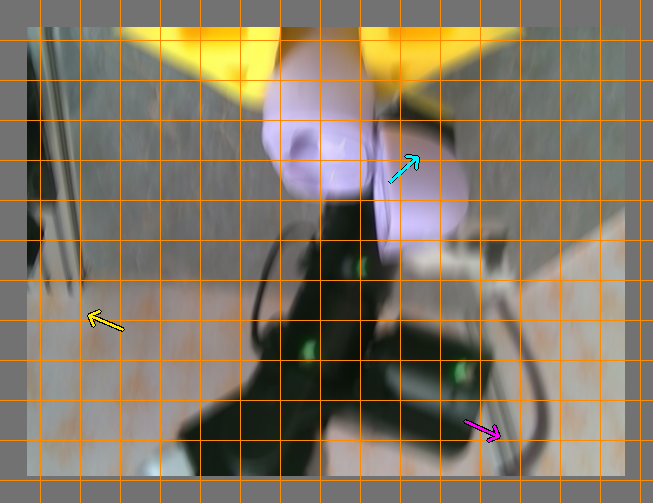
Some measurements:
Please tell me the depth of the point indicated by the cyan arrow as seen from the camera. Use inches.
3.0 inches.
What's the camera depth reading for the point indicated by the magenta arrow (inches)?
31.1 inches.
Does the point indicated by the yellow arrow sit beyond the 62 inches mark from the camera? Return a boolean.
False
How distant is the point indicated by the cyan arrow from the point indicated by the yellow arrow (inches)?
28.4 inches.
